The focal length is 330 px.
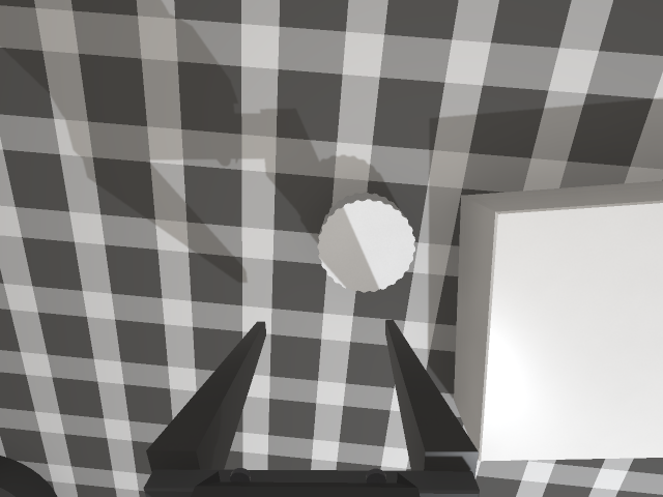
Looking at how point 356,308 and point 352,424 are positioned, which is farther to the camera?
point 352,424

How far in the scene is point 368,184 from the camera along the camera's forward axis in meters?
0.170

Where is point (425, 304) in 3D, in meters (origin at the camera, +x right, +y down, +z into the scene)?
(0.053, 0.032, 0.189)

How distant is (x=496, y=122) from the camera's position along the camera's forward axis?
15.8 cm

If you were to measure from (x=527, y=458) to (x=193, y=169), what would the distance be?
22.1cm

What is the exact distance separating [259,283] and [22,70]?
0.153 meters

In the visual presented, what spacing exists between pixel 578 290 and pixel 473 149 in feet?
0.252

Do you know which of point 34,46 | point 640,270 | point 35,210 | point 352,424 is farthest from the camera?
point 352,424

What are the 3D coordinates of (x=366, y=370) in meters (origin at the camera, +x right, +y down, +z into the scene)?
(0.021, 0.074, 0.204)

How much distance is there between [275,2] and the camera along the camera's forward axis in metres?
0.148

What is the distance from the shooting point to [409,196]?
0.171 metres

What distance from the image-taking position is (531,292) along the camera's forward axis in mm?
138

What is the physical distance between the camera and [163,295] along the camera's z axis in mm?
195

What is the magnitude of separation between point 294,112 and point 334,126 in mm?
20

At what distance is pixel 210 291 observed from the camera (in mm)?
192

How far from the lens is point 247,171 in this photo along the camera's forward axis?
171 mm

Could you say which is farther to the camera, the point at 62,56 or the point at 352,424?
the point at 352,424

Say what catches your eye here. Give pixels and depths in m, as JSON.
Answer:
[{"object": "cap", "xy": [366, 242], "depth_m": 0.156}, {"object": "box", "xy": [561, 323], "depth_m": 0.142}]
